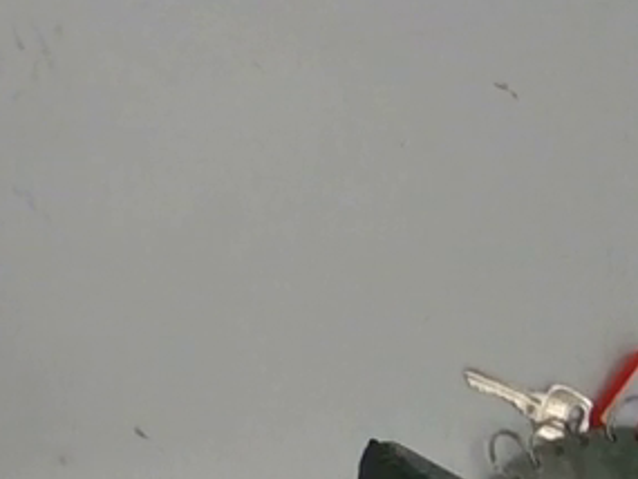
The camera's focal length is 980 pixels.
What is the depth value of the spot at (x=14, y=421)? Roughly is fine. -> 404 mm
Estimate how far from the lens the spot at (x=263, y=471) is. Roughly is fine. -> 411 mm
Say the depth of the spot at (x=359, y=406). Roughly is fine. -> 427 mm
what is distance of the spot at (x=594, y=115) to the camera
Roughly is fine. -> 494 mm
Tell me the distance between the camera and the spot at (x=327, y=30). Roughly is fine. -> 496 mm
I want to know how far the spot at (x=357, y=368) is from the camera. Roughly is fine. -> 433 mm
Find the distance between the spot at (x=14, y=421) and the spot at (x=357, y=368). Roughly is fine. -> 151 mm
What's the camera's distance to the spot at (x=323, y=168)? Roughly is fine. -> 468 mm
